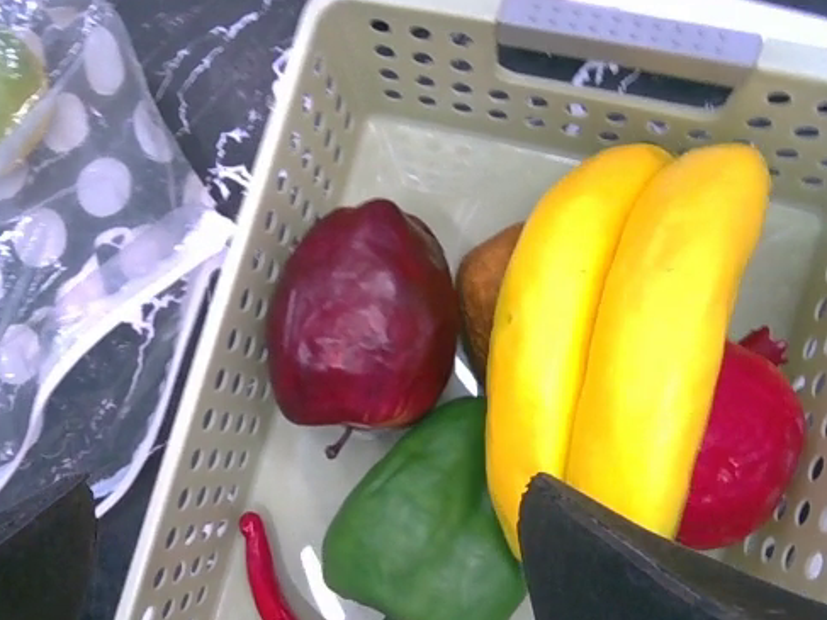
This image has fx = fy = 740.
**Question:** When swapping the yellow banana seen at (545, 304) and the dark red fruit seen at (360, 326), which object travels toward the left of the frame: the dark red fruit seen at (360, 326) or the yellow banana seen at (545, 304)?
**Answer:** the yellow banana

**Question:** To bring the dark red fruit seen at (360, 326) into the middle of the view after focusing on the yellow banana seen at (545, 304), should I tell the operator to pan left or right?
**Answer:** left

